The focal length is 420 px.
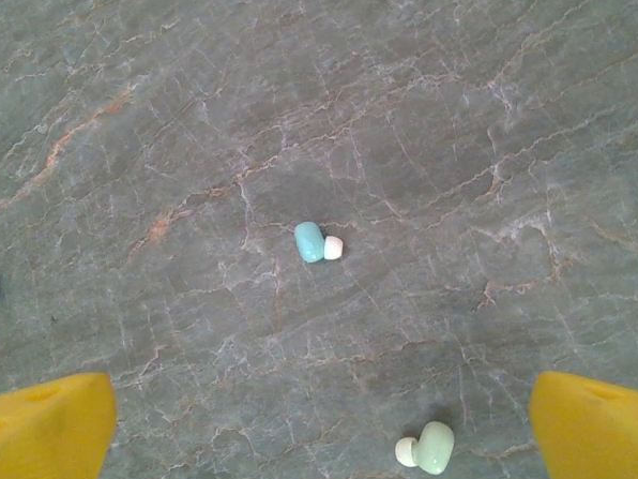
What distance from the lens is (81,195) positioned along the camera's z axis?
11.20 inches

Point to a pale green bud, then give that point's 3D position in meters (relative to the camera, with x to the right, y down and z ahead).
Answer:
[428,450], at (0.048, 0.093, 0.183)

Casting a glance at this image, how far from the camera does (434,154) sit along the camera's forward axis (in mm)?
213

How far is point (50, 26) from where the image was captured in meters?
0.321

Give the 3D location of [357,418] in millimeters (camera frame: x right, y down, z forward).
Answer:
(19, 88, 206)

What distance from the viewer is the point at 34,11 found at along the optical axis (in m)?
0.329

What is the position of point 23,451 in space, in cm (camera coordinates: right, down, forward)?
(-4.8, 3.4, 6.7)

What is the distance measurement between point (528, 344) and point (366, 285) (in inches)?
3.09

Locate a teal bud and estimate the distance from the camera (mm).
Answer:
(316, 241), 212 mm

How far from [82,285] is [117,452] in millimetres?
105

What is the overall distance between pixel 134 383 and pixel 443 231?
0.198 metres

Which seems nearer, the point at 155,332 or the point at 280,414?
the point at 280,414

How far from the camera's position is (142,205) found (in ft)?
0.875

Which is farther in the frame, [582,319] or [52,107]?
[52,107]

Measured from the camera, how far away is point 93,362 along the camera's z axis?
10.25 inches

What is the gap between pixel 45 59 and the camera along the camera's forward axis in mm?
317

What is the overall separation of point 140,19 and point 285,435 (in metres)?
0.288

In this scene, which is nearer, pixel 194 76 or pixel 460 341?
pixel 460 341

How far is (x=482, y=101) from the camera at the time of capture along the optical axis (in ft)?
0.687
